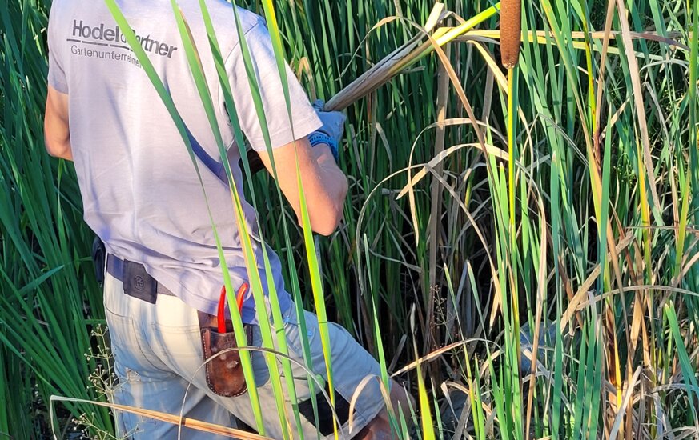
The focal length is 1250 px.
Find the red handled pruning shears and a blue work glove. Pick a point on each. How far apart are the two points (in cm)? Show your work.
Red handled pruning shears: pixel (223, 306), depth: about 282.4 cm
Blue work glove: pixel (328, 128), depth: about 291.2 cm
Difference in the image plane: about 47.3 cm
Depth difference = 291.2 - 282.4 = 8.8 cm
Total distance = sqrt(difference in the image plane^2 + depth difference^2) = sqrt(47.3^2 + 8.8^2) = 48.1 cm
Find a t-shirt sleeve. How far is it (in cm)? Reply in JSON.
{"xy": [269, 94], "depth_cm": 265.5}
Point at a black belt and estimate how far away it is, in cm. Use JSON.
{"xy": [135, 279], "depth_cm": 294.8}
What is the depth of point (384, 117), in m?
3.636
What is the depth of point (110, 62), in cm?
279.0
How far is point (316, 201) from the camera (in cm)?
279.0
